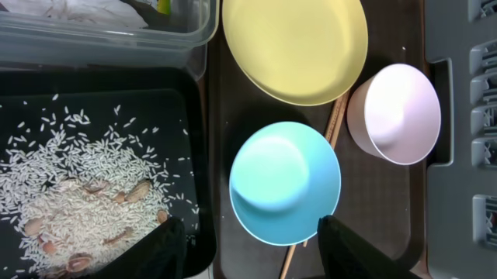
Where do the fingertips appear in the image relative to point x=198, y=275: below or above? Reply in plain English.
In the image, the fingertips are above point x=198, y=275.
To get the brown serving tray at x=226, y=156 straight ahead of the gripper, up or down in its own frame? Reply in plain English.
Move down.
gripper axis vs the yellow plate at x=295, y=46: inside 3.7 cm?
No
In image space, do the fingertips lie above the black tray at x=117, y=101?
No.
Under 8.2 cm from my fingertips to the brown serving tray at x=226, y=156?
No
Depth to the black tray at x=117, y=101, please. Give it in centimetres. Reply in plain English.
I'd estimate 24.0 cm.
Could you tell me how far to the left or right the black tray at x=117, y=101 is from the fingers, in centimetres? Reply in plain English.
Just about 12.7 cm left.
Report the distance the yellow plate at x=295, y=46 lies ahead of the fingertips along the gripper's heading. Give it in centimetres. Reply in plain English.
Close to 25.0 cm.
